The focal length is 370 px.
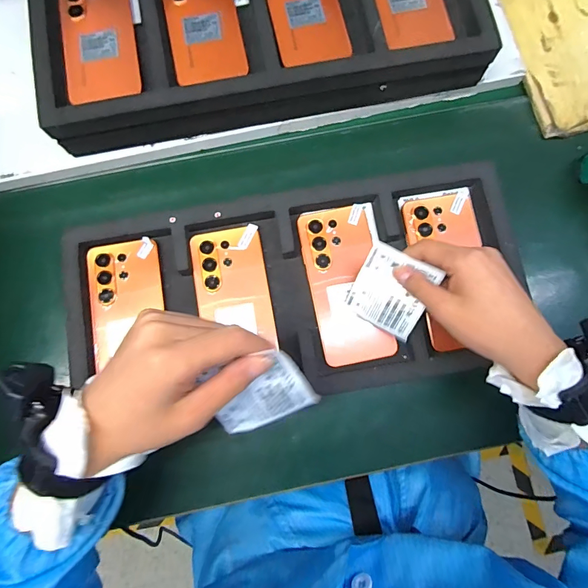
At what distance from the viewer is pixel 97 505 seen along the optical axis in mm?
296

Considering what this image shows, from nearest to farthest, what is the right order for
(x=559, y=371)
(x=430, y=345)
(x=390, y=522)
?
(x=559, y=371) → (x=430, y=345) → (x=390, y=522)

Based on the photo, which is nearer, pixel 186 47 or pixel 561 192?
pixel 186 47

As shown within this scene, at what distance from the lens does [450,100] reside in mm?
462

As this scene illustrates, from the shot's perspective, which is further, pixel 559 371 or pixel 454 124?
pixel 454 124

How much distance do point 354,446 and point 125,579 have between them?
104.9 centimetres

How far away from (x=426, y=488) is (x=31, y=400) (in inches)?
16.94

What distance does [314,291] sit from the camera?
0.403 meters

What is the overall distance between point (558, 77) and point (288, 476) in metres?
0.571

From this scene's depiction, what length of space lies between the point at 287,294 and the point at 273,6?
0.320 metres

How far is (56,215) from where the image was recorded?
0.437 m

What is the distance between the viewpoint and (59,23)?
400 millimetres

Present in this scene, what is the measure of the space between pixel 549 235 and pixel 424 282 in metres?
0.238

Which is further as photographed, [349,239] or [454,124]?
[454,124]

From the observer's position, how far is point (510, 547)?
106.7 centimetres

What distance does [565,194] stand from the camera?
44.5cm

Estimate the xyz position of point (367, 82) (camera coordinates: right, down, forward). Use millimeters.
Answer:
(79, -226, 395)

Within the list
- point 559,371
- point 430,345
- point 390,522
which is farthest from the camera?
point 390,522

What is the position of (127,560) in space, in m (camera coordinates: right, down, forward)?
(-0.471, 0.753, 1.043)

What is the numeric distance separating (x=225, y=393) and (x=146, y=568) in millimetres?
1150

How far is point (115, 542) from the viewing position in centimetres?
103.6

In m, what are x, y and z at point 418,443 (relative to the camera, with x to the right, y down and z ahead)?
(0.134, 0.160, 0.395)

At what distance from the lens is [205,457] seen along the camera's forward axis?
38.4 centimetres
